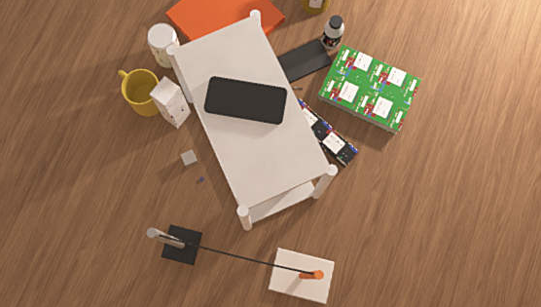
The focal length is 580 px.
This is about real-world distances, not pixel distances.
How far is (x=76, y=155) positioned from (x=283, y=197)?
49.3 cm

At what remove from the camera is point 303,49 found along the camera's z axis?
1.39 m

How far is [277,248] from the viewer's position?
1.29 metres

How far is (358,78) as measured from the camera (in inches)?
53.03

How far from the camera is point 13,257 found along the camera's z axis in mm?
1287

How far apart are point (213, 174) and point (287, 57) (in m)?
0.33

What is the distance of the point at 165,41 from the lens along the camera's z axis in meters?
1.27

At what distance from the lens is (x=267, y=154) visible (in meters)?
1.03

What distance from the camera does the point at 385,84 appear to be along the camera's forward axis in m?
1.34

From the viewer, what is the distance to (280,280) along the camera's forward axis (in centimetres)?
127.0

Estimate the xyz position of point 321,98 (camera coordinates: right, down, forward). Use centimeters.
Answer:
(12.1, -13.0, 136.4)

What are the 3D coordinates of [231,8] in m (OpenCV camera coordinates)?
(-0.096, -0.354, 1.387)

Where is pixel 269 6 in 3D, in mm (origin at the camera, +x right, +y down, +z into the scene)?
(-3, -359, 1389)

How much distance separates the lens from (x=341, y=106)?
1352mm
